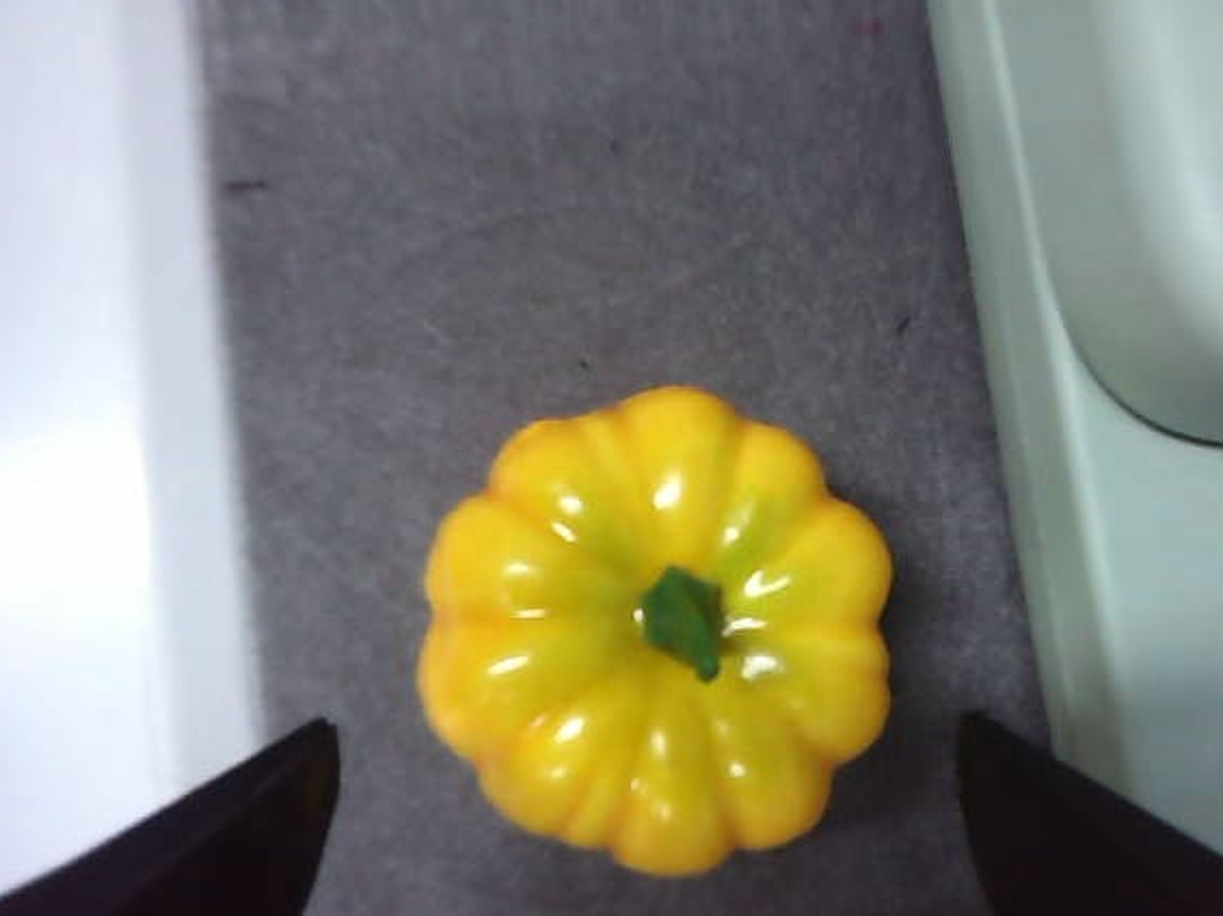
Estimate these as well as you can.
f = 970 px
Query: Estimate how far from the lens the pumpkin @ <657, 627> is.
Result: roughly 5.7 inches
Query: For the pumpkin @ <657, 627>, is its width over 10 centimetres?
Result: nope
